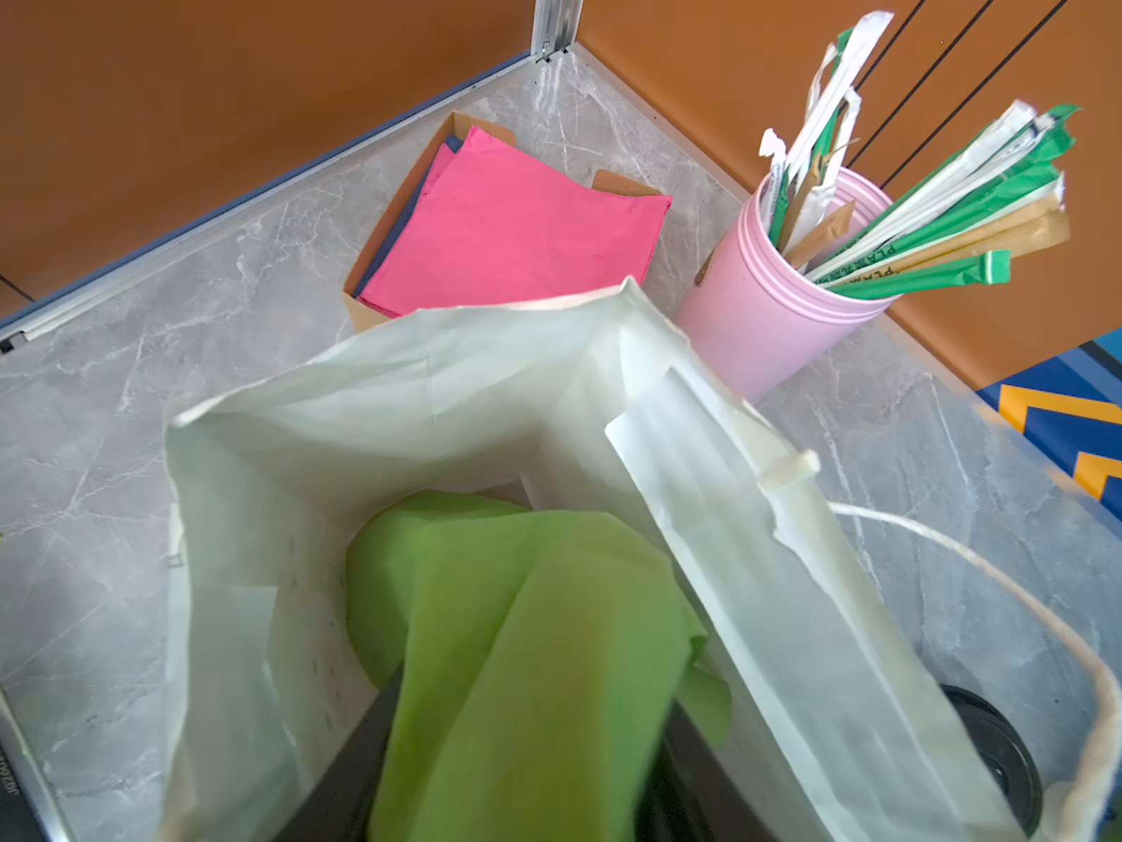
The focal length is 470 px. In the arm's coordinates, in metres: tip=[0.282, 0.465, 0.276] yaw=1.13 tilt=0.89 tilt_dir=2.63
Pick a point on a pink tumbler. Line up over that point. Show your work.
Pink tumbler: at (777, 321)
Going straight down, the gripper lands at: (487, 643)
Gap right in the image ≈ 0.183 m
Gap up in the image ≈ 0.179 m
Image right, in the arm's axes = (cos(yaw), sin(yaw)) = (cos(1.13), sin(1.13)) = (0.427, 0.904)
Image up, in the arm's axes = (-sin(yaw), cos(yaw)) = (-0.904, 0.427)
Move = gap right × image right + gap up × image up = 0.183 × (0.427, 0.904) + 0.179 × (-0.904, 0.427) = (-0.084, 0.242) m
Target = tip + move = (0.282, 0.465) + (-0.084, 0.242) = (0.198, 0.707) m
Length of the move = √((-0.084)² + 0.242²) = 0.256 m
Lined up already (within 0.02 m)? 0.256 ≥ 0.02, so no
